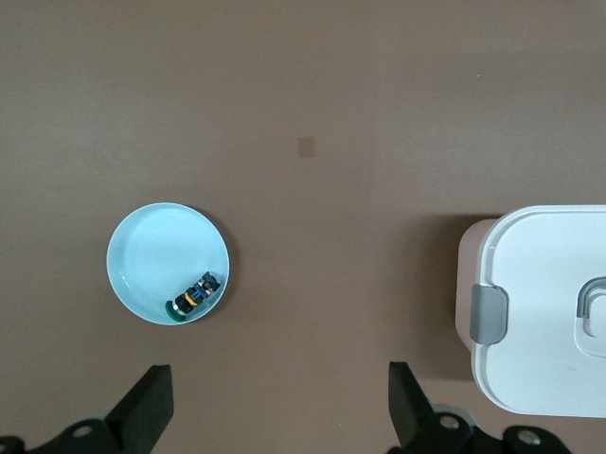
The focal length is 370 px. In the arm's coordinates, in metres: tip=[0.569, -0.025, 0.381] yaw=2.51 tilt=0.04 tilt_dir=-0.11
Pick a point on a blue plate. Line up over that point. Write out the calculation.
Blue plate: at (165, 245)
Spot straight below the gripper: (309, 243)
Offset right in the image ≈ -0.221 m
Offset up in the image ≈ 0.001 m
Image right, in the arm's axes = (cos(yaw), sin(yaw)) = (cos(2.51), sin(2.51)) = (-0.807, 0.590)
Image up, in the arm's axes = (-sin(yaw), cos(yaw)) = (-0.590, -0.807)
Move = offset right × image right + offset up × image up = -0.221 × (-0.807, 0.590) + 0.001 × (-0.590, -0.807) = (0.178, -0.131) m
Target = tip + move = (0.569, -0.025) + (0.178, -0.131) = (0.747, -0.156) m
Distance to move = √(0.178² + (-0.131)²) = 0.221 m
Lined up before moving (within 0.02 m)? 0.221 ≥ 0.02, so no
